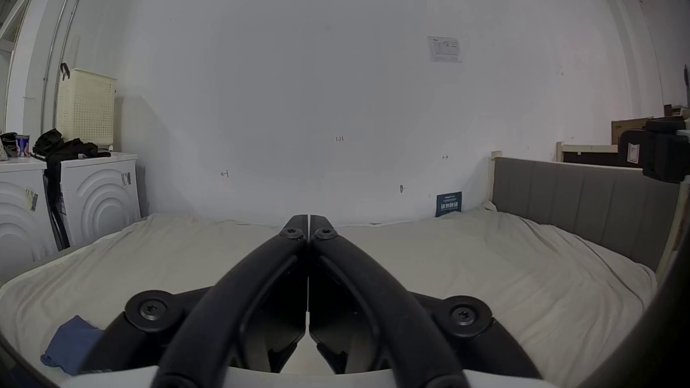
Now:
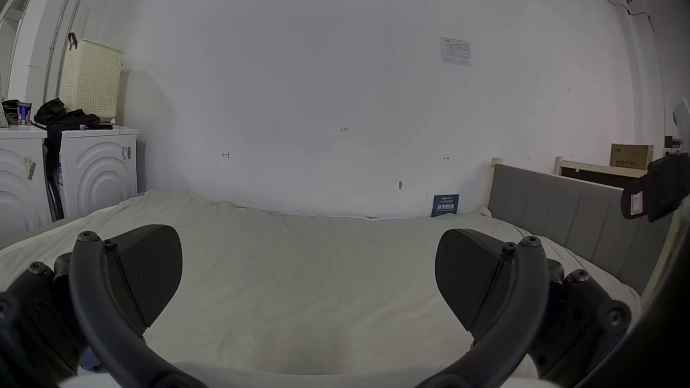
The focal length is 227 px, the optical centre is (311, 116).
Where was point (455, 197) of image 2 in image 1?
[458, 194]
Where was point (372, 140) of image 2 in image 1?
[368, 146]
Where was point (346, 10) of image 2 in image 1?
[331, 20]
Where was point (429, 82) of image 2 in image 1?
[420, 83]
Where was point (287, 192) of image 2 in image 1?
[288, 205]
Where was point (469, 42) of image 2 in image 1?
[457, 38]
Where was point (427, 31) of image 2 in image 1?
[414, 32]
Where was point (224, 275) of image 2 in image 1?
hidden
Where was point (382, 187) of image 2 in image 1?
[383, 192]
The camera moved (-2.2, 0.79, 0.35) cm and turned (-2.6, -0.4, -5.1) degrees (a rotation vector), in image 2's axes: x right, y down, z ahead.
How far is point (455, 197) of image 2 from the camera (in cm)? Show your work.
Match in image 1: (458, 194)
Lens distortion: too large to triangulate
Depth: about 104.1 cm
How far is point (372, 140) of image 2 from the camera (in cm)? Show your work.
Match in image 1: (368, 146)
Lens distortion: small
Without the rotation = (368, 146) rotated by (2.6, 0.4, 5.1) degrees = (367, 141)
Shift in x = 367 - 372 = -5 px, too small to triangulate
Depth: about 111.0 cm
